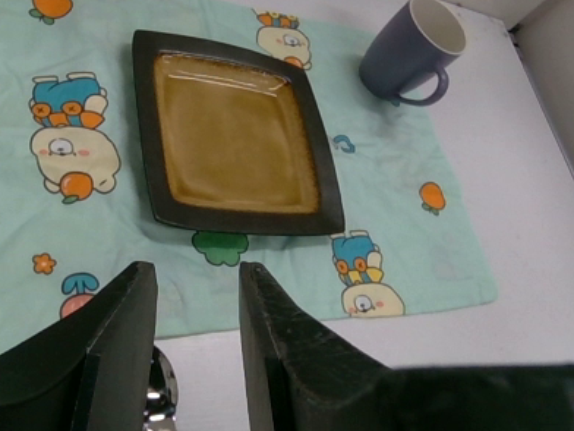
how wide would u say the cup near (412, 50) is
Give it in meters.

0.08 meters

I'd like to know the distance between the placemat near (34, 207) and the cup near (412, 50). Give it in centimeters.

42 centimeters

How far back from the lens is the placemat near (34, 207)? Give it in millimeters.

424 millimeters

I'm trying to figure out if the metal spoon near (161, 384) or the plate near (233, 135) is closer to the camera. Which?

The metal spoon

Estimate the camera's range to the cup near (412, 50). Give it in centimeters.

60 centimeters

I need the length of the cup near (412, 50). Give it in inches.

5 inches

